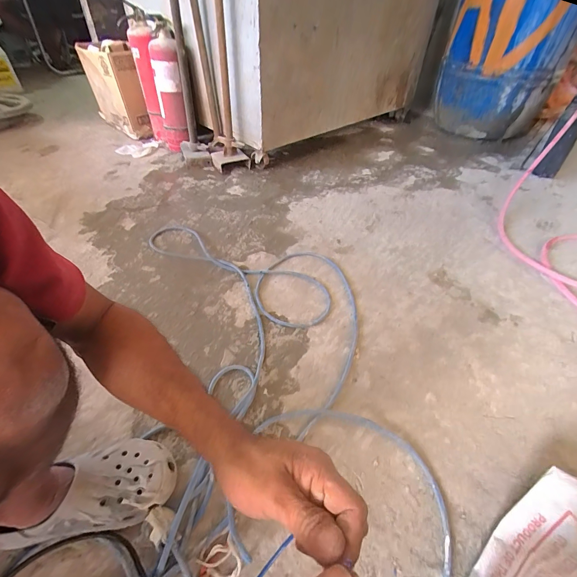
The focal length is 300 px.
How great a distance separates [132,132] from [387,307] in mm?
1373

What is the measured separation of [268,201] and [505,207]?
2.673ft

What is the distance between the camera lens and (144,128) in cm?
139.7

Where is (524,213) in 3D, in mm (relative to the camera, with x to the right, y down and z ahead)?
(781, -248, 1009)

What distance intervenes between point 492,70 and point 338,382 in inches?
53.94

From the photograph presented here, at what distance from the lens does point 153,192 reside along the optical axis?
43.40 inches

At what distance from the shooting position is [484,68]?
119.0cm

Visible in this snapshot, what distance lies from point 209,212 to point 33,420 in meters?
0.898

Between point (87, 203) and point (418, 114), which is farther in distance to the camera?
point (418, 114)

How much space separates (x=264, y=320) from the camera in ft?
2.388

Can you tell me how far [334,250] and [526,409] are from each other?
563 millimetres

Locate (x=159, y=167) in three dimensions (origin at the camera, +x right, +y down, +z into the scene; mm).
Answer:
(-528, -492, 1243)

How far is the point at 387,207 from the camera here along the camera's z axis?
104.3 cm

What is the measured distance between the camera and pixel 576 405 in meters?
0.584

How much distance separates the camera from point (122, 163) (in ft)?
4.092

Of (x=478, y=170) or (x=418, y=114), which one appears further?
(x=418, y=114)

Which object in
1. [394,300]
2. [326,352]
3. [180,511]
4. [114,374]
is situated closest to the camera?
[114,374]

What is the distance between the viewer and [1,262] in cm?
20.9

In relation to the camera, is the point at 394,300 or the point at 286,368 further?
the point at 394,300

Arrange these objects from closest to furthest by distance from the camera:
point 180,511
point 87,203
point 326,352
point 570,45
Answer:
point 180,511 → point 326,352 → point 87,203 → point 570,45

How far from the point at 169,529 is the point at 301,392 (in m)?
0.294

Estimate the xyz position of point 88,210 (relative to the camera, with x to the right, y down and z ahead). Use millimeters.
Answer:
(-661, -259, 1006)

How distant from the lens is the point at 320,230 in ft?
3.178
